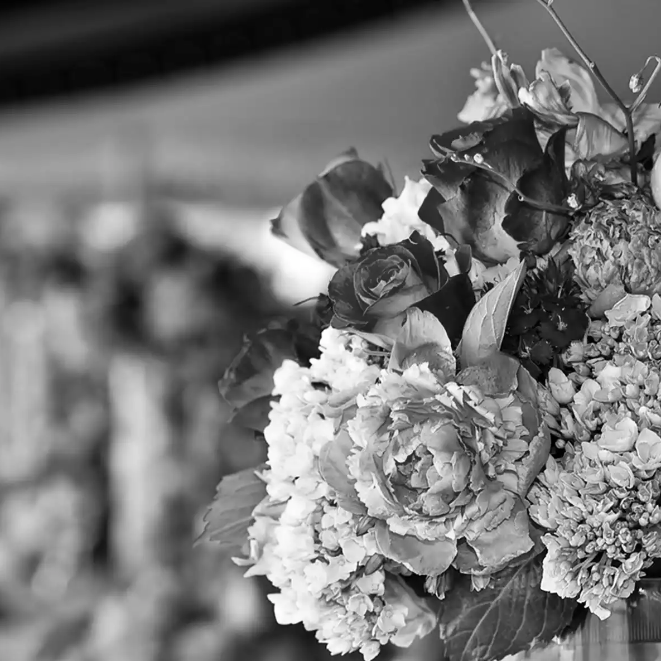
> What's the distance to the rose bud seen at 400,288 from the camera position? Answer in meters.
Depth: 0.746 meters.
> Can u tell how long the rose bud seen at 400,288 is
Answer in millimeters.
It measures roughly 62 millimeters.
